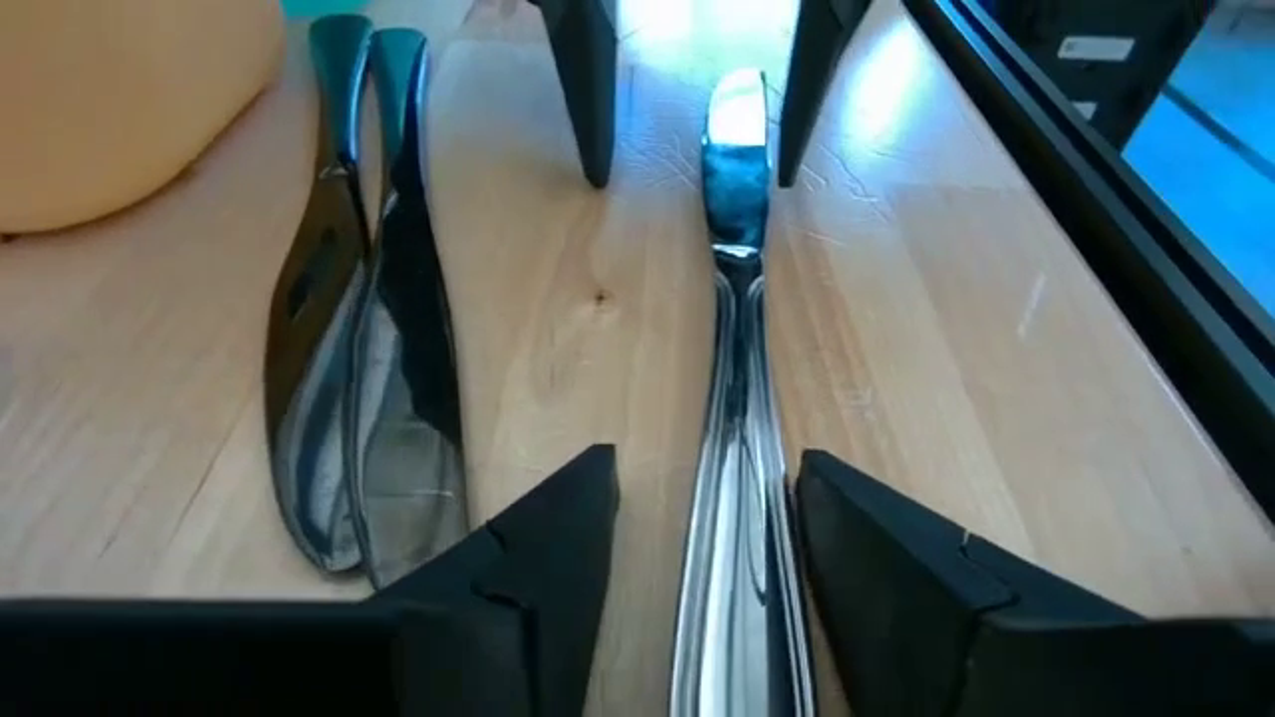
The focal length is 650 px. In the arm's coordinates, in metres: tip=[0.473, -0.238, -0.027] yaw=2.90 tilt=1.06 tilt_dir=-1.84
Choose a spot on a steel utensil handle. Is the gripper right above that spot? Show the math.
Steel utensil handle: at (728, 359)
Where the gripper would land: (702, 481)
Gap right in the picture ≈ 0.006 m
Gap up in the picture ≈ 0.028 m
Picture right, in the arm's axes = (cos(yaw), sin(yaw)) = (cos(2.90), sin(2.90)) = (-0.971, 0.239)
Picture up, in the arm's axes = (-sin(yaw), cos(yaw)) = (-0.239, -0.971)
Move = gap right × picture right + gap up × picture up = 0.006 × (-0.971, 0.239) + 0.028 × (-0.239, -0.971) = (-0.013, -0.026) m
New position = tip + move = (0.473, -0.238) + (-0.013, -0.026) = (0.460, -0.264) m
Length of the move = √((-0.013)² + (-0.026)²) = 0.029 m
Lined up (within 0.02 m)? 0.029 ≥ 0.02, so no
